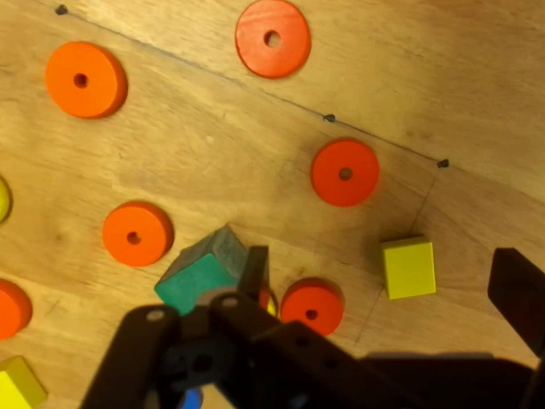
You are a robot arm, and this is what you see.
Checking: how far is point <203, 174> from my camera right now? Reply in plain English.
About 237 millimeters from the camera.
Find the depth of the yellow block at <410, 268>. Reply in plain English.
Roughly 225 millimeters from the viewpoint.
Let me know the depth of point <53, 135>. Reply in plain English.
Point <53, 135> sits about 237 millimeters away.
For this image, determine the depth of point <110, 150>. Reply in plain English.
That's 238 millimeters.
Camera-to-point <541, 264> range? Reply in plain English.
Looks like 233 millimeters.
